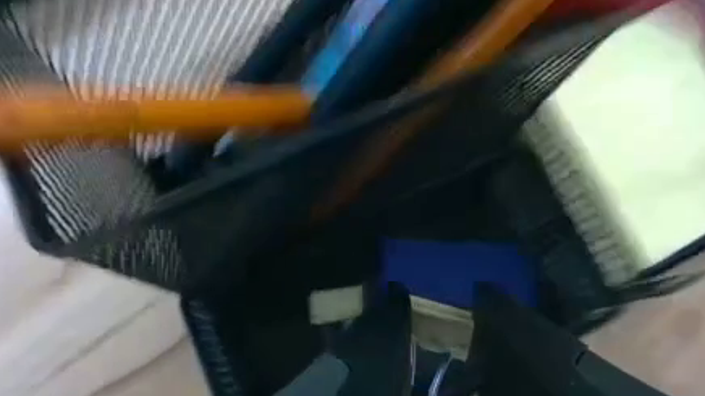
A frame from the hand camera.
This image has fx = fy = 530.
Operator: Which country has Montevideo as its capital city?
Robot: Uruguay
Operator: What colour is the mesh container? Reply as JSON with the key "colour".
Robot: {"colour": "black"}
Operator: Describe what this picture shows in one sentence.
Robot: A blurry close-up shows a black mesh desk organizer holding pencils or pens, a pale pad of paper and a few small items, with dark gripper fingers reaching in at the bottom.
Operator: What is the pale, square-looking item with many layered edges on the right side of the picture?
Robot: It looks like a thick stack or pad of pale paper notes.
Operator: Is the spot at pixel <147, 67> further away from the camera than the organizer at pixel <354, 227>? Reply YES or NO.
Robot: YES
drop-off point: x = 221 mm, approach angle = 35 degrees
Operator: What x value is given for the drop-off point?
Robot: The drop-off point's x value is 221 mm.
